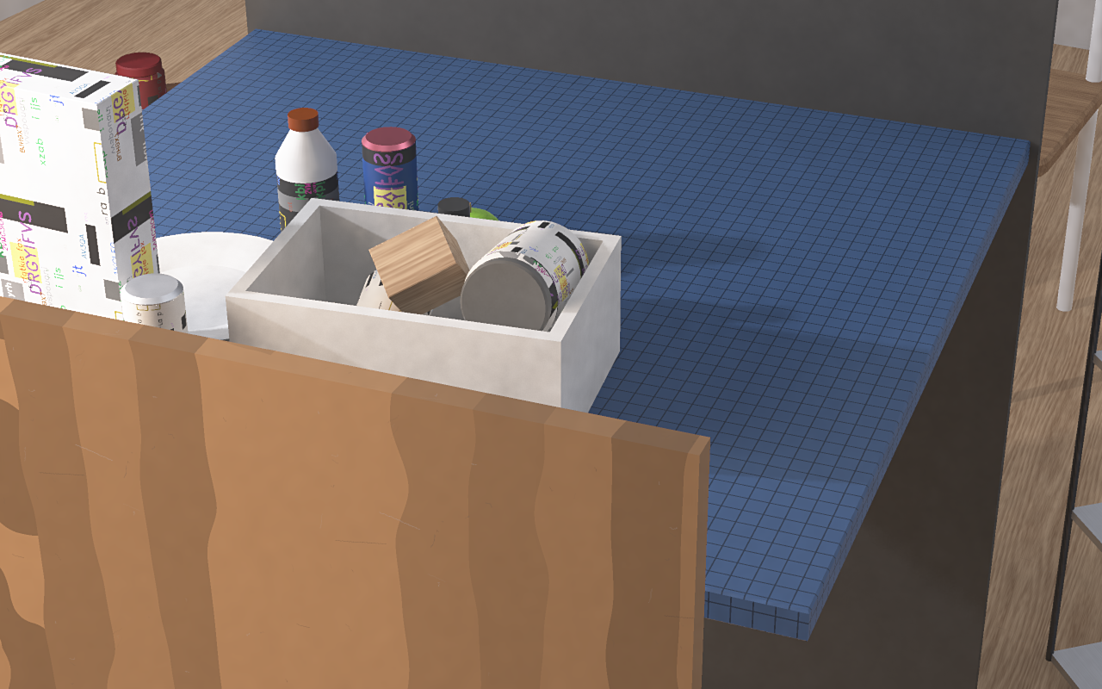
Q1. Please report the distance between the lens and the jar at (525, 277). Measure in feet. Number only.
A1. 5.8

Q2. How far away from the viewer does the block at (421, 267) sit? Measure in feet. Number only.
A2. 5.9

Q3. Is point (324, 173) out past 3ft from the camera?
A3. yep

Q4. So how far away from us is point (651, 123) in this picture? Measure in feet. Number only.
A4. 7.9

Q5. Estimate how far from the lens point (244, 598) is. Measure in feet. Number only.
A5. 4.4

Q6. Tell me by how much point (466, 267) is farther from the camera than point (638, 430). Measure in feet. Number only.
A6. 2.2

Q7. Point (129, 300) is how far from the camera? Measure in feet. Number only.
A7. 5.9

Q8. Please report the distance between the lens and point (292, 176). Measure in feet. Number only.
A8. 6.8

